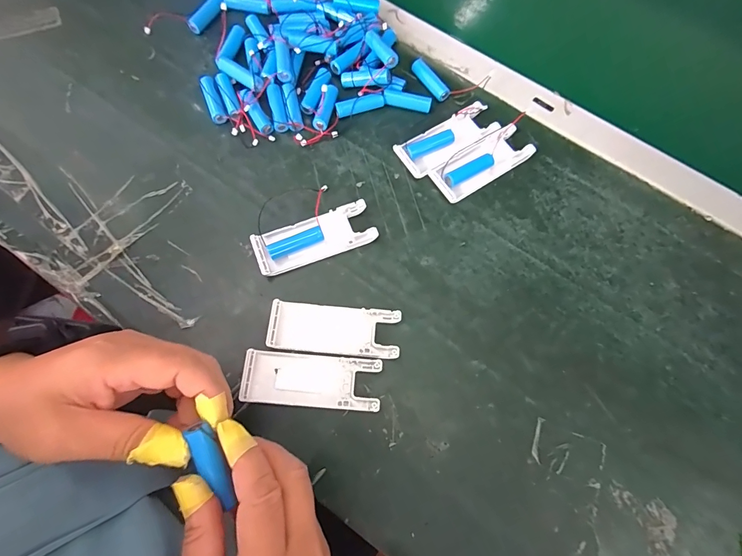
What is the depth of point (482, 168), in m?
0.365
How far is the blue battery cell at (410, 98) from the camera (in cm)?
39.3
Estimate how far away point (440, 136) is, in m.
0.370
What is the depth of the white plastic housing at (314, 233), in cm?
34.1
